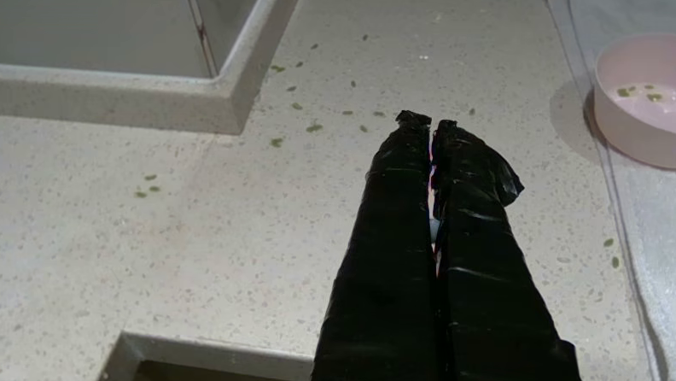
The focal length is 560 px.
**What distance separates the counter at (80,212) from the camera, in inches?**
Around 16.2 inches.

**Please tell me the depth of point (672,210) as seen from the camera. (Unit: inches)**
Approximately 14.6 inches.

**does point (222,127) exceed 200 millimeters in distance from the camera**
yes

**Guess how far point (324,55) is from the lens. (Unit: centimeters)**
That's 52.1 centimeters.

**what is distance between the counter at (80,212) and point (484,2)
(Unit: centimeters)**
That's roughly 42.5 centimeters.

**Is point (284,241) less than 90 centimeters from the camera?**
yes

